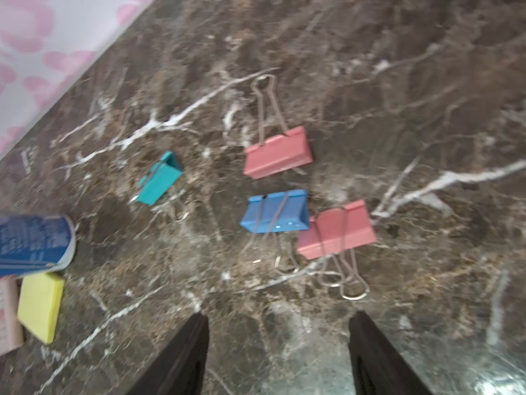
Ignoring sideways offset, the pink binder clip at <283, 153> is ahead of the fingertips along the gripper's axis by 11.3 centimetres.
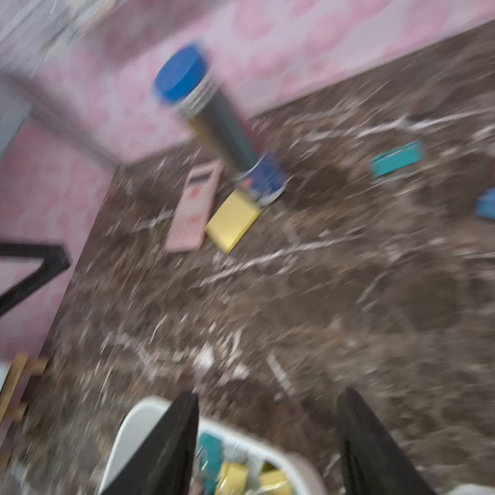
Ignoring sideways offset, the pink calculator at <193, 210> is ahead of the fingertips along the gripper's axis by 41.0 centimetres.
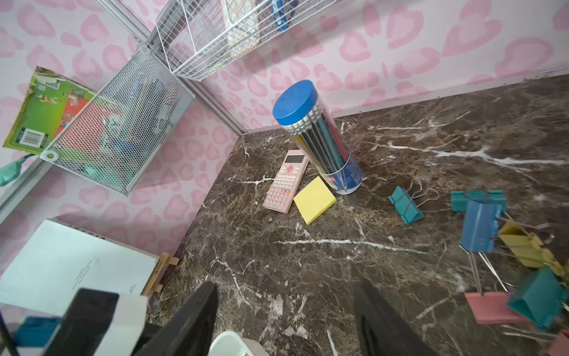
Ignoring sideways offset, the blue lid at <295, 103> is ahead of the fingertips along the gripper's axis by 21.5 centimetres.
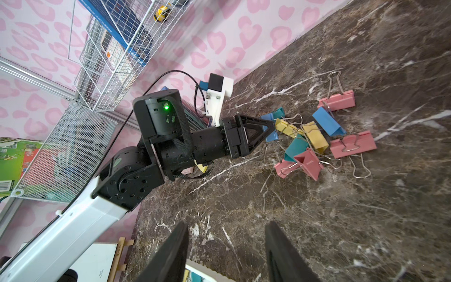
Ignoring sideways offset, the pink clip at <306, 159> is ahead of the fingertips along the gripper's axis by 13.9 centimetres.
